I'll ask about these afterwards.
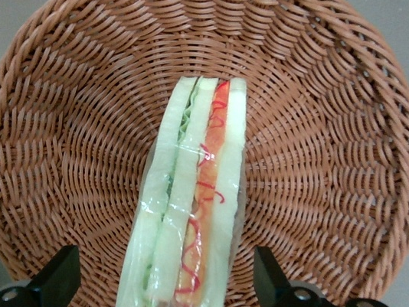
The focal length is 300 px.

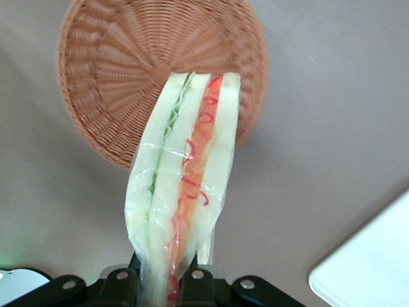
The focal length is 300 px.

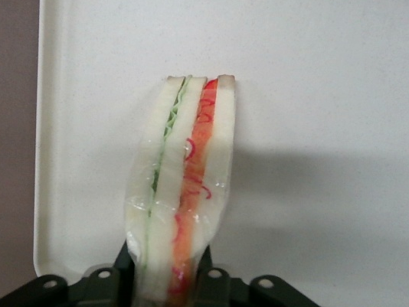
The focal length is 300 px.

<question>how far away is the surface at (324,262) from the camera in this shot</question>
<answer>0.226 meters</answer>
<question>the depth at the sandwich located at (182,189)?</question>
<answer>0.133 meters</answer>
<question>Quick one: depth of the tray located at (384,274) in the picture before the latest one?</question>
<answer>0.503 meters</answer>
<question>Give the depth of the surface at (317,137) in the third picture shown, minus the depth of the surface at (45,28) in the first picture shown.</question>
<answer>0.030 meters</answer>
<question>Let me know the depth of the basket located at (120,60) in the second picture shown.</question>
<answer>0.446 meters</answer>
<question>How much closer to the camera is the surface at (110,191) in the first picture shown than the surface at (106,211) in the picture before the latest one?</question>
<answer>0.293 meters</answer>
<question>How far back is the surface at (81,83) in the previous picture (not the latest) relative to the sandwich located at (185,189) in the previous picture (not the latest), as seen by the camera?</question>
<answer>0.302 meters</answer>
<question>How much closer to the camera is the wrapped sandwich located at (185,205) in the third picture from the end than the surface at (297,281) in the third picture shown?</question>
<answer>0.085 meters</answer>
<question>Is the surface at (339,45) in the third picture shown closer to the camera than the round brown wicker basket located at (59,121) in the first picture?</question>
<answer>Yes</answer>
